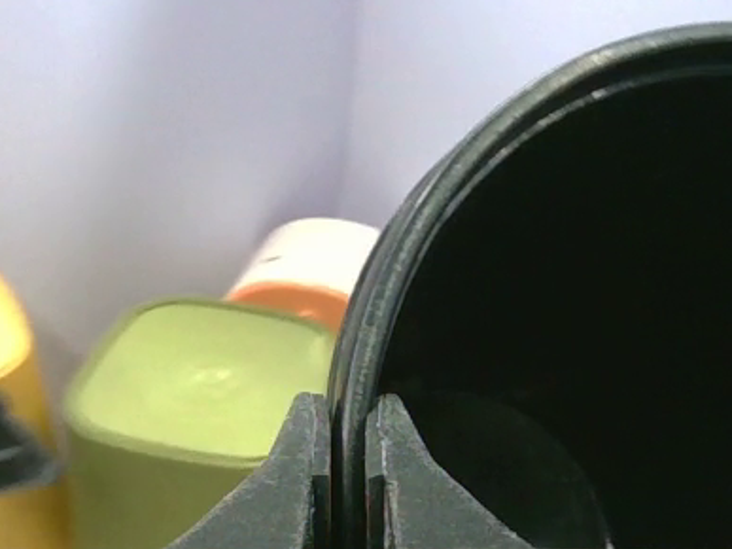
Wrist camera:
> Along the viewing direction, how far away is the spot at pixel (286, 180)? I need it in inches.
40.7 in
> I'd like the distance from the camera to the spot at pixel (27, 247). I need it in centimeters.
84.5 cm
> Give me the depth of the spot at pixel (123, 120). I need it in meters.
0.857 m
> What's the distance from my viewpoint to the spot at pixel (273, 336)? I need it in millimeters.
709 mm
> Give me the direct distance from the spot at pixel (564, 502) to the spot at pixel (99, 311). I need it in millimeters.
797 mm
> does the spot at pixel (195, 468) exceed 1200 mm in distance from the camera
Nope
